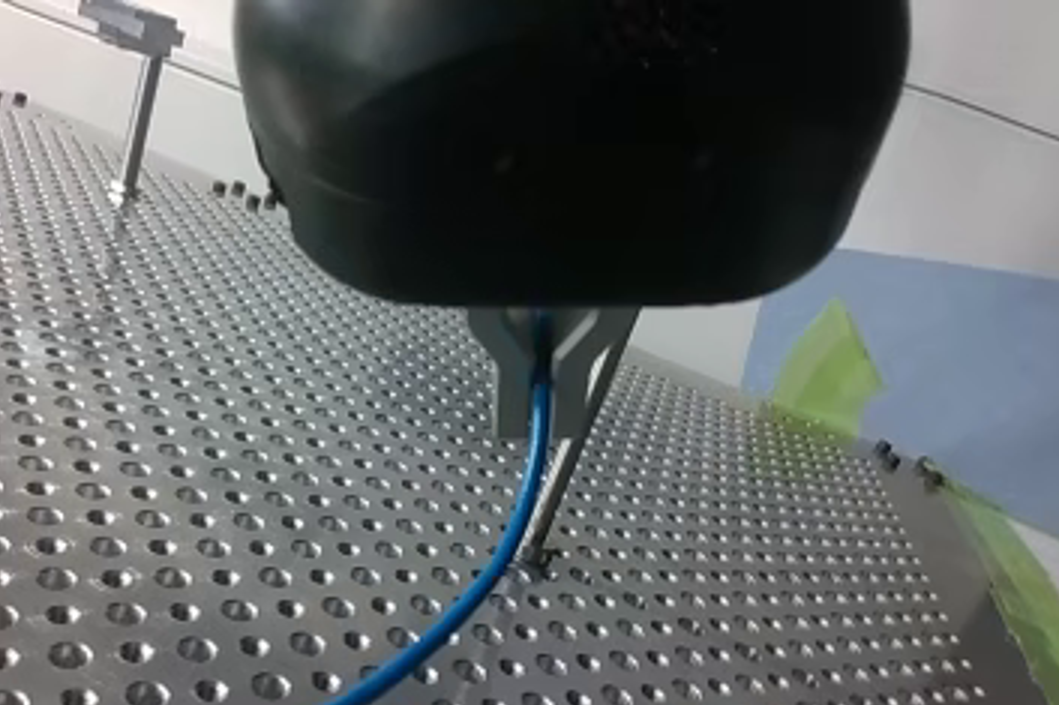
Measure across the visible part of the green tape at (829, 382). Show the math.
Physical span: about 6.8 cm
Opposite edges: (794, 348), (877, 390)
Apparent span = sqrt((877 - 794)^2 + (390 - 348)^2) = 93 px
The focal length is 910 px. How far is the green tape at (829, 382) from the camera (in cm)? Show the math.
Depth = focal length * physical span / apparent span = 910 * 6.8 / 93 = 66.5 cm
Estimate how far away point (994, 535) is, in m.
0.545
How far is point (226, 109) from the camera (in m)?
1.208
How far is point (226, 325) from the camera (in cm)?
43.1
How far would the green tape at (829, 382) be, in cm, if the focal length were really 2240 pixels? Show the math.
Depth = focal length * physical span / apparent span = 2240 * 6.8 / 93 = 163.8 cm
